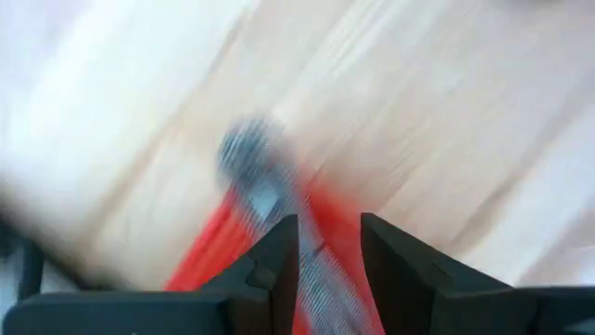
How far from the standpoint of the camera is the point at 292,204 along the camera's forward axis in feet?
0.61

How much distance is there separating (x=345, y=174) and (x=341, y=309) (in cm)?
8.2

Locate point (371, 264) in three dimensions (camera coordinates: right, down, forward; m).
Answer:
(0.022, 0.029, 0.093)

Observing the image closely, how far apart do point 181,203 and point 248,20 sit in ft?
0.41

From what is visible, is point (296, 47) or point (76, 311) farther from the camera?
point (296, 47)

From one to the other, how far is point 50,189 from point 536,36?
1.079 ft

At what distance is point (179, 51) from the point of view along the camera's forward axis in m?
0.19

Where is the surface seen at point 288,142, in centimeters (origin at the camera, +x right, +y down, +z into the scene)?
(-0.7, -1.8, 19.3)

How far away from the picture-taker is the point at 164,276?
0.20 m

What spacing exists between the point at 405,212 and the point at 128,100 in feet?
0.64

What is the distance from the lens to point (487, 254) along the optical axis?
0.632 ft

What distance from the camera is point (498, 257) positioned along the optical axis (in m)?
0.19

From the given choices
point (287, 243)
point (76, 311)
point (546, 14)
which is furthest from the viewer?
point (546, 14)

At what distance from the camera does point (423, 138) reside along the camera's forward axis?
189 mm

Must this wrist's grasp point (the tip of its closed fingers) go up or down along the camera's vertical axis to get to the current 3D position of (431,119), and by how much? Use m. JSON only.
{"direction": "up", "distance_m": 0.051}

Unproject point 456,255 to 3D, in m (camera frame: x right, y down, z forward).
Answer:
(0.101, 0.055, 0.194)

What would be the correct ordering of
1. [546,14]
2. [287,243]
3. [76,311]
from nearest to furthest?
[76,311], [287,243], [546,14]

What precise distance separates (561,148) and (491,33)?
3.30 inches

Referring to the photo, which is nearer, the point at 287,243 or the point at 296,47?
the point at 287,243

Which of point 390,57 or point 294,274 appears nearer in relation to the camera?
point 294,274

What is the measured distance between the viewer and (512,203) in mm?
189

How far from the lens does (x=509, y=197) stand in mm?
189

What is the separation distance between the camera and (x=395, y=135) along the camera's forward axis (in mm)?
189

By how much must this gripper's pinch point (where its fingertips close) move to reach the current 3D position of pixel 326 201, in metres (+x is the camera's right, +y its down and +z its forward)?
(0.007, 0.001, 0.085)

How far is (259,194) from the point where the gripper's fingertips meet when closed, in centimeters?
7.8

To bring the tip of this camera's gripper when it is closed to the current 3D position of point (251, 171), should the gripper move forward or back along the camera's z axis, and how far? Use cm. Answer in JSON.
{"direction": "forward", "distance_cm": 7.2}

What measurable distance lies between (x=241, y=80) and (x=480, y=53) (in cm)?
14.9
